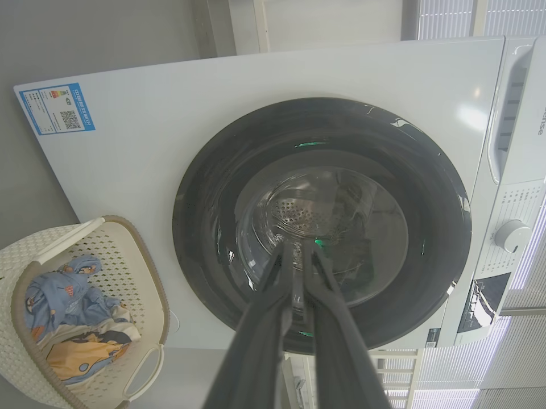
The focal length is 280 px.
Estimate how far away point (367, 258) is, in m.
0.509
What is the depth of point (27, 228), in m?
0.418
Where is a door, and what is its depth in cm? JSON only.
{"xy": [202, 228], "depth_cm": 43.5}
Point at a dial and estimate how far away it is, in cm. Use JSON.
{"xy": [511, 236], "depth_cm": 43.0}
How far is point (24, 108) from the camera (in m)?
0.397
